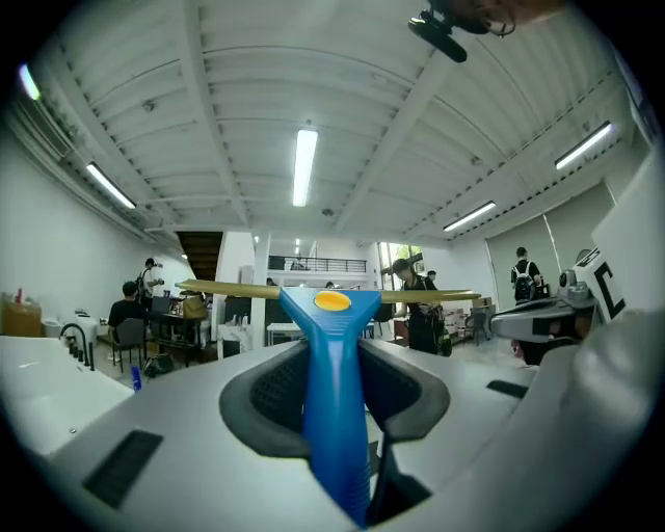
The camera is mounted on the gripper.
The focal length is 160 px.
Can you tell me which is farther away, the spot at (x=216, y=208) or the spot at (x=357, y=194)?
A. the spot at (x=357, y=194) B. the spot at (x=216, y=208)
B. the spot at (x=216, y=208)
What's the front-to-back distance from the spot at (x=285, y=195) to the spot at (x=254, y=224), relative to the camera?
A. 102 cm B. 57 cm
B. 57 cm
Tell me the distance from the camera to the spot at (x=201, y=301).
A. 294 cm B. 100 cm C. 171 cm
A. 294 cm
